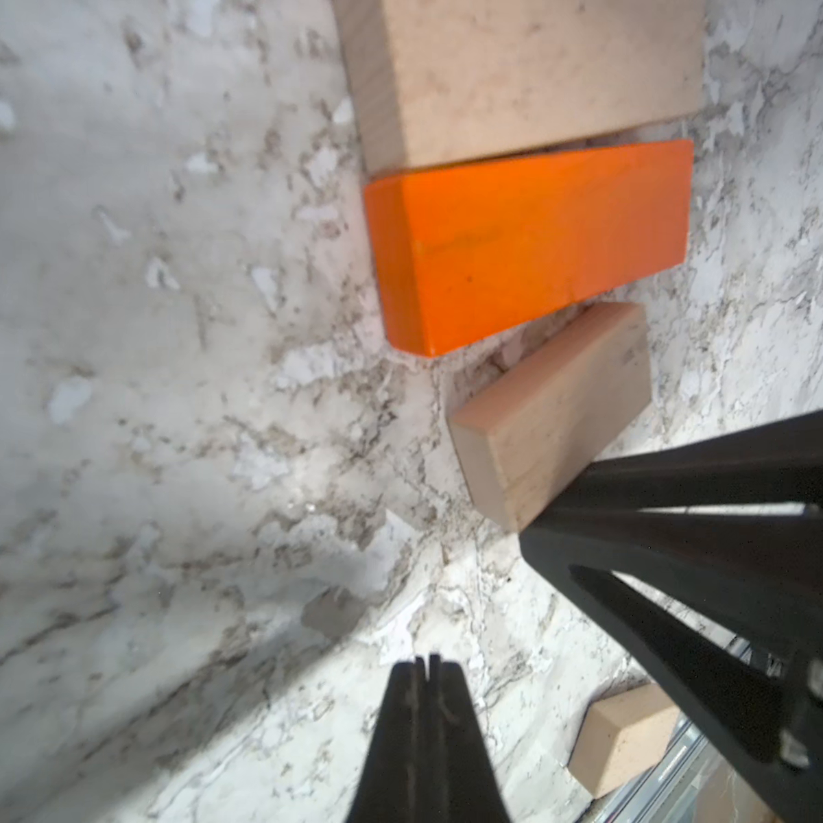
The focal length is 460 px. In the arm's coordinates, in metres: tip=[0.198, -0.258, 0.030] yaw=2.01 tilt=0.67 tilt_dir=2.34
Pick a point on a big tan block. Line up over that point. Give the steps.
Big tan block: at (522, 71)
Going straight down, the gripper lands at: (370, 631)
Gap right in the image ≈ 0.024 m
Gap up in the image ≈ 0.107 m
Image right, in the arm's axes = (cos(yaw), sin(yaw)) = (cos(2.01), sin(2.01)) = (-0.425, 0.905)
Image up, in the arm's axes = (-sin(yaw), cos(yaw)) = (-0.905, -0.425)
Move = gap right × image right + gap up × image up = 0.024 × (-0.425, 0.905) + 0.107 × (-0.905, -0.425) = (-0.107, -0.024) m
Goal = tip + move = (0.198, -0.258) + (-0.107, -0.024) = (0.091, -0.282) m
Length of the move = √((-0.107)² + (-0.024)²) = 0.110 m
Lined up already (within 0.02 m)? 0.110 ≥ 0.02, so no
